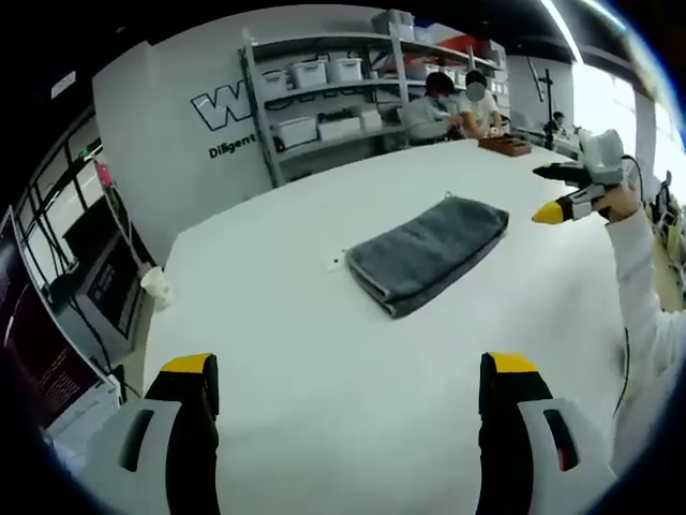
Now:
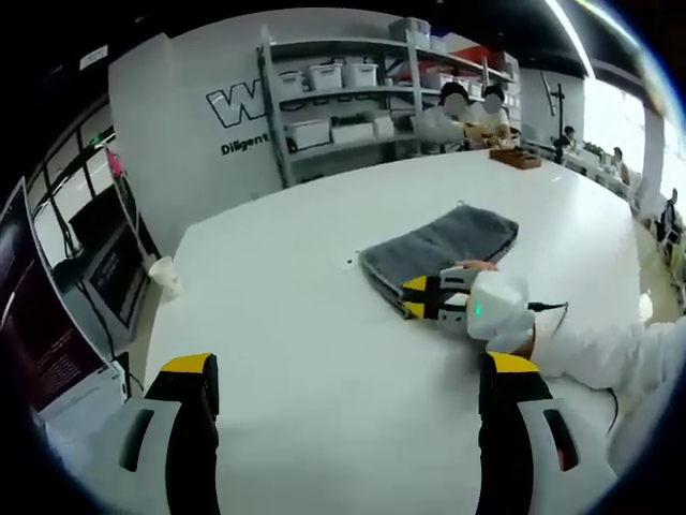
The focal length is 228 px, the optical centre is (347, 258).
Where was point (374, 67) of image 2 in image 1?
[358, 61]
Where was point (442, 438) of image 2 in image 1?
[437, 435]
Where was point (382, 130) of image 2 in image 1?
[369, 124]
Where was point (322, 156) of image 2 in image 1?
[310, 153]
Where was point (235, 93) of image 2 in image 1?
[220, 96]
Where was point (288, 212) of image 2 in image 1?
[276, 213]
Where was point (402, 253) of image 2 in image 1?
[388, 250]
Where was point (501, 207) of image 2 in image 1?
[490, 197]
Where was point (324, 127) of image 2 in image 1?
[310, 124]
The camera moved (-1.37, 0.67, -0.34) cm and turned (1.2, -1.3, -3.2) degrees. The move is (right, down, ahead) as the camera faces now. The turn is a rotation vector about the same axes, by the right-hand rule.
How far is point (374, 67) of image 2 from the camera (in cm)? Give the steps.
In image 1: (358, 61)
Lens distortion: too large to triangulate
Estimated depth ~ 162.2 cm
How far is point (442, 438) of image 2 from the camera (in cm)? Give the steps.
In image 1: (437, 435)
Lens distortion: too large to triangulate
Estimated depth ~ 18.7 cm
